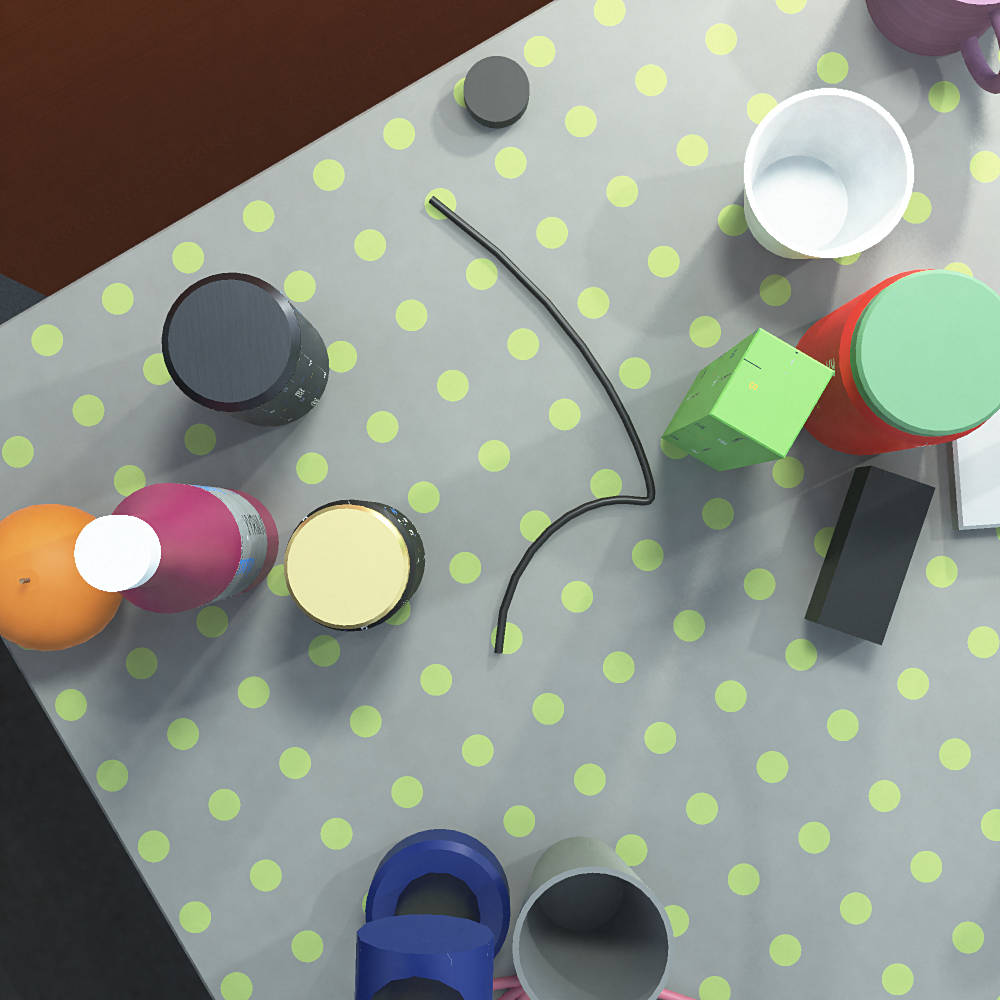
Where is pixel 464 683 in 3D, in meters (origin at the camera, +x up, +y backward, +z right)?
(-0.102, -0.794, -0.020)

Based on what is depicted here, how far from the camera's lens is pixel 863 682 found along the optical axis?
0.794 meters

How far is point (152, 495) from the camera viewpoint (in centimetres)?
64.1

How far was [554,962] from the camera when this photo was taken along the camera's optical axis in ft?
2.409

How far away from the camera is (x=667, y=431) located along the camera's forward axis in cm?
77.6

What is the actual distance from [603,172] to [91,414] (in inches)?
12.39

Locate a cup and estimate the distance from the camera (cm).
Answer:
(826, 175), 79.3 cm

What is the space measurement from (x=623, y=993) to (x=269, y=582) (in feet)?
0.942

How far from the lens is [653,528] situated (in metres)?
0.795

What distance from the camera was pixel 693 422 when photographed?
2.178 feet

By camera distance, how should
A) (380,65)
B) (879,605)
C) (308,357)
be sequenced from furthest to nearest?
(380,65) → (879,605) → (308,357)

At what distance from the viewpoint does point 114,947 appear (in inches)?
42.33

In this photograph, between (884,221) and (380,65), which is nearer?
(884,221)

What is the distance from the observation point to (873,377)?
2.136 feet

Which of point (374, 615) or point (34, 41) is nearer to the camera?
point (374, 615)

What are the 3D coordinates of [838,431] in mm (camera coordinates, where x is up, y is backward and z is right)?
(35, -734, 173)

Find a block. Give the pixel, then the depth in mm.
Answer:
(869, 553), 762 mm

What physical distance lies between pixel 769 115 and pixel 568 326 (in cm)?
15.5

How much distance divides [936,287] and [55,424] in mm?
471
